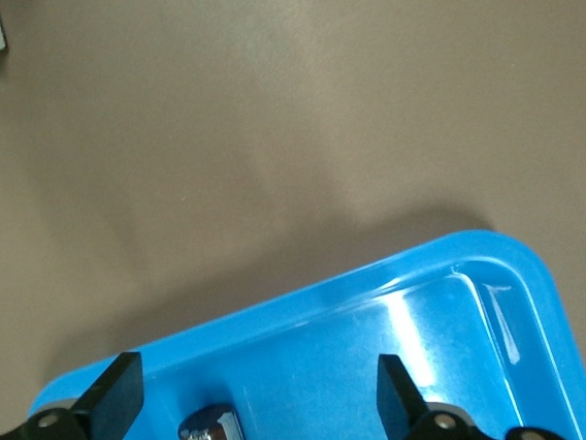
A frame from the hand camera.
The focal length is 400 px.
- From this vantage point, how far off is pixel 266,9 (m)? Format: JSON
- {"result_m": 0.205}
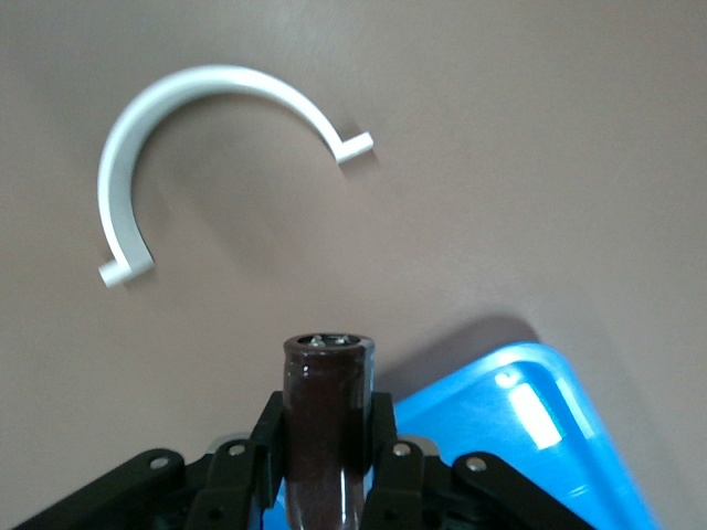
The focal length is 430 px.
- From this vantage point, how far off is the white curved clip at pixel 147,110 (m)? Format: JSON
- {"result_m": 0.265}
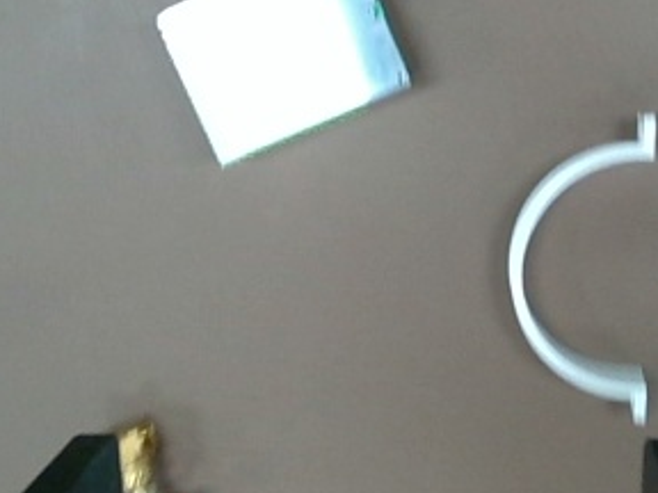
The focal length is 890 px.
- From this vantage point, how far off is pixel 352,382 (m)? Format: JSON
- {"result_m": 0.625}
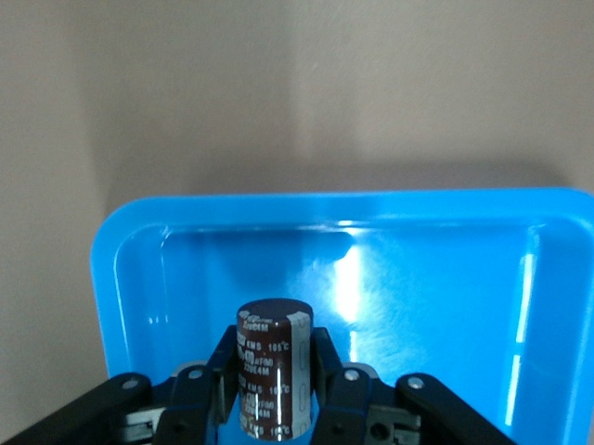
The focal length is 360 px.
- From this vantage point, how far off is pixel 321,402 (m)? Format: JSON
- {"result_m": 0.125}
